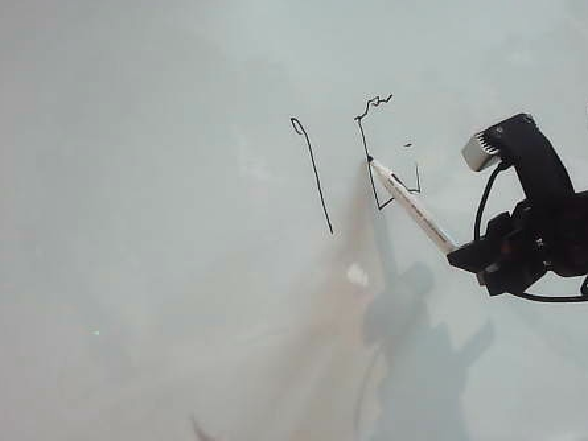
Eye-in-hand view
Q: Note to self: check how much farther the spot at pixel (239, 378) is from the camera than the spot at pixel (5, 131). Give it in m. Roughly is fine.
A: The gap is 0.09 meters.
Q: Is the spot at pixel (518, 119) nearer the camera than the spot at pixel (324, 25), or is it the reverse?
A: The nearer one is the spot at pixel (518, 119).
Q: Give the depth of the spot at pixel (284, 9) relative to the camera. Give it in m. Roughly is fine.
A: 0.54 meters, roughly.
Q: I want to know how far the spot at pixel (139, 119) is from the spot at pixel (324, 25). Give it in m. Roughly is fine.
A: About 0.19 meters.
